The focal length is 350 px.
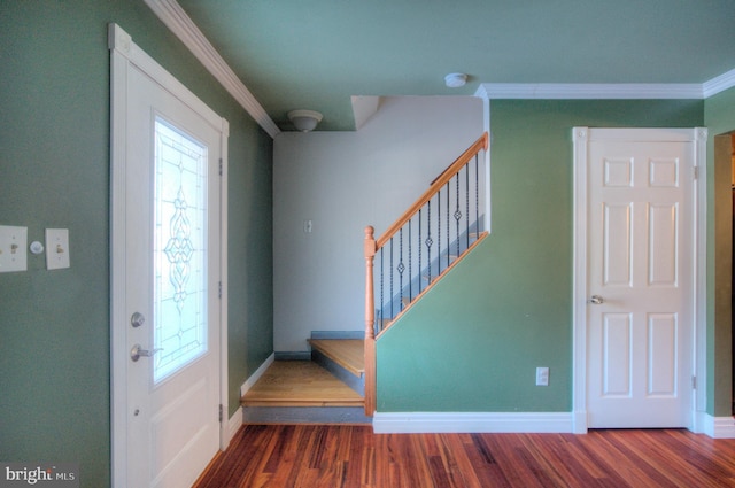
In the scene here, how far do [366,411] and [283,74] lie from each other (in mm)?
2419

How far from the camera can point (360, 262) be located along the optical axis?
352cm

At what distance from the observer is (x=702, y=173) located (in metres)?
2.48

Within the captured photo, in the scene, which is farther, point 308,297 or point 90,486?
point 308,297

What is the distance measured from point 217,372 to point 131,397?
2.67 feet

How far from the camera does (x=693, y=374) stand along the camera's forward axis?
2.51 meters

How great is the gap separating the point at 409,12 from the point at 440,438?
2.63m

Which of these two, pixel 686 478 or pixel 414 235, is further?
pixel 414 235

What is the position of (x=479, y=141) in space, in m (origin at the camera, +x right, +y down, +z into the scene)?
(0.84, -0.76, 2.59)

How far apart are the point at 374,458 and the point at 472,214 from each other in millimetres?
2270

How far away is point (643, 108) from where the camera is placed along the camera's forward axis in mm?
2512

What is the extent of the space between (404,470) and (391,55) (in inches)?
97.7

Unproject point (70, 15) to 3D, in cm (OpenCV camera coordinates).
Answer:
(-98, -75, 114)

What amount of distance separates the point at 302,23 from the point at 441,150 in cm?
209

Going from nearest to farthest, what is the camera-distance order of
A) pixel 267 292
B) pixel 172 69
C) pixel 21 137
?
pixel 21 137
pixel 172 69
pixel 267 292

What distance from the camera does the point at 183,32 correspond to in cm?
174

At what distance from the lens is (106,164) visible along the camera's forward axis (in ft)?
4.24

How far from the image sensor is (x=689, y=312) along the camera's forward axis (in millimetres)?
2506

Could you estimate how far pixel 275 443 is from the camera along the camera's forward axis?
2.37m

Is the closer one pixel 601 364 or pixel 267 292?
pixel 601 364

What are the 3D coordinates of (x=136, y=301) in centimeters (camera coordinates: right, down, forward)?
(-96, 24, 143)

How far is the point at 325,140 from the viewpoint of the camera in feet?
11.6

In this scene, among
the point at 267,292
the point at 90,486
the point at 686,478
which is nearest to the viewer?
the point at 90,486
